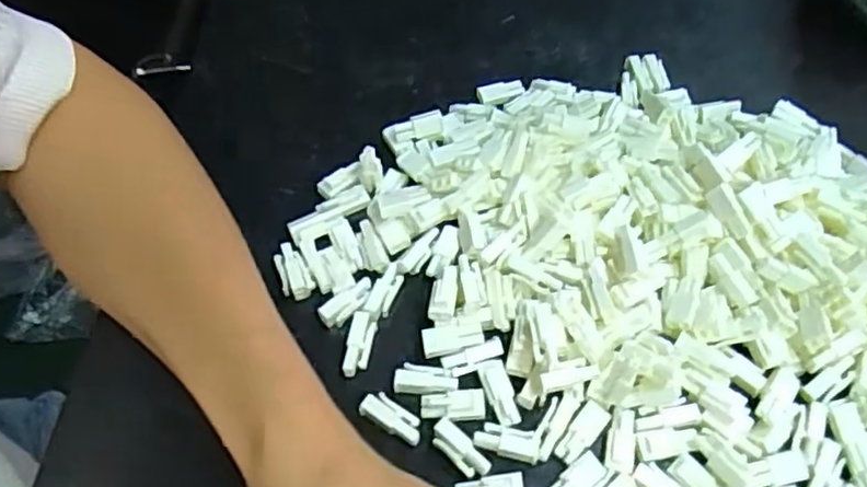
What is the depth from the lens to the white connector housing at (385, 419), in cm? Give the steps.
Opposite edges: (362, 399), (420, 437)
Real size across the view: about 2.7 cm
Size in pixels = sqrt((420 - 362)^2 + (437 - 399)^2) = 69 px
Focal length: about 700 px
Distance from the camera = focal length * real size / size in pixels = 700 * 2.7 / 69 = 27.4 cm
